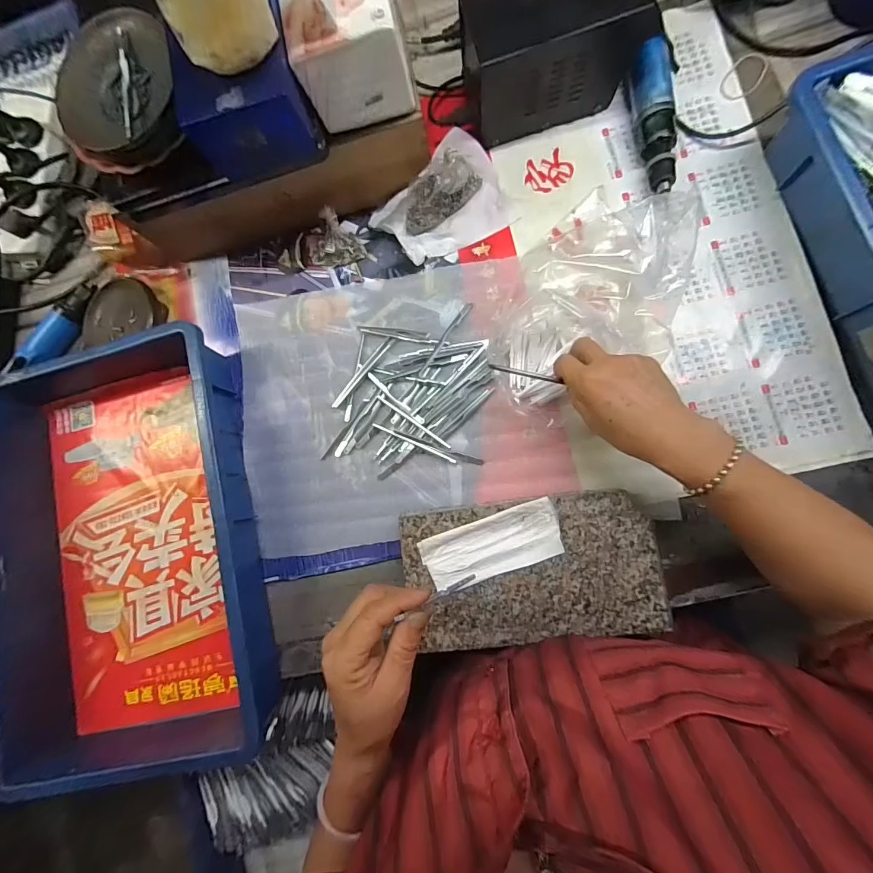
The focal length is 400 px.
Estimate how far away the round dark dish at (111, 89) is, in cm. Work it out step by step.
Edges: (118, 7), (118, 172)
True span parallel to the image plane ≈ 14.2 cm
Apparent span = 172 - 7 = 165 px
Depth = focal length * true span / apparent span = 400 * 14.2 / 165 = 34.4 cm
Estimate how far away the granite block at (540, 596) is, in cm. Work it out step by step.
Edges: (404, 580), (661, 561)
True span parallel to the image plane ≈ 25.7 cm
Apparent span = sqrt((661 - 404)^2 + (580 - 561)^2) = 258 px
Depth = focal length * true span / apparent span = 400 * 25.7 / 258 = 39.8 cm
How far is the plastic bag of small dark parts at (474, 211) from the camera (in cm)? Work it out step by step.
Edges: (492, 164), (407, 256)
True span parallel to the image plane ≈ 14.0 cm
Apparent span = sqrt((492 - 407)^2 + (256 - 164)^2) = 125 px
Depth = focal length * true span / apparent span = 400 * 14.0 / 125 = 44.8 cm
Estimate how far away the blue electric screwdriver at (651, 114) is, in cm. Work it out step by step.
Edges: (648, 38), (656, 193)
True span parallel to the image plane ≈ 16.5 cm
Apparent span = sqrt((656 - 648)^2 + (193 - 38)^2) = 155 px
Depth = focal length * true span / apparent span = 400 * 16.5 / 155 = 42.6 cm
